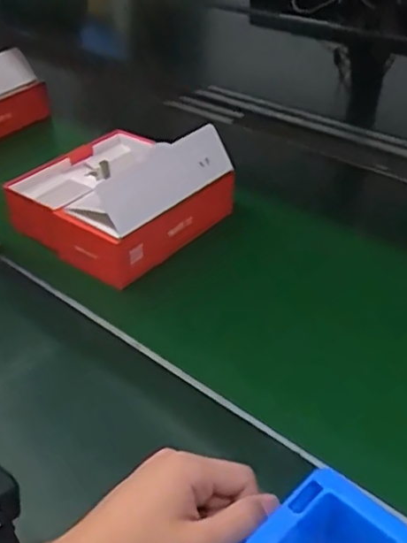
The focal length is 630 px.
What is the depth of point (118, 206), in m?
0.63
